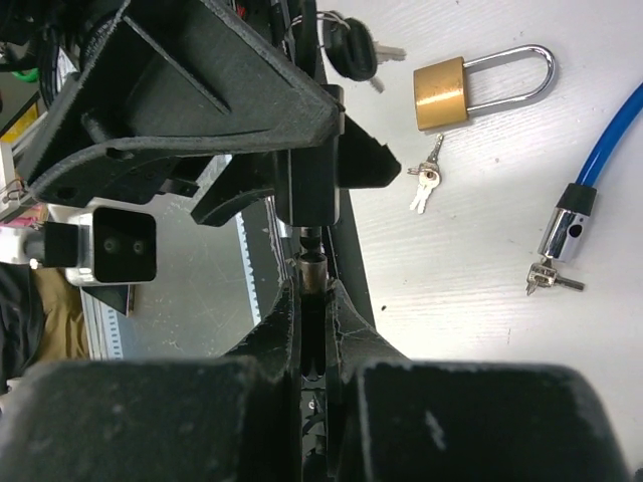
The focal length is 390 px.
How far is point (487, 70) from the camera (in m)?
0.343
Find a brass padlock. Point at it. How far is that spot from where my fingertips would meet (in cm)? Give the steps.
Where the fingertips would meet: at (316, 286), depth ≈ 14.9 cm
Brass padlock: at (440, 82), depth ≈ 35.0 cm
Forward = object depth − fingertip depth = 35.0 − 14.9 = 20.1 cm
Right of the fingertips ≈ 10.9 cm
Down from the fingertips ≈ -16.0 cm
Distance = √(forward² + right² + down²) = √(20.1² + 10.9² + (-16.0)²) = 27.9 cm
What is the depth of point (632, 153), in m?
0.290
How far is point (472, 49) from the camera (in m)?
0.349
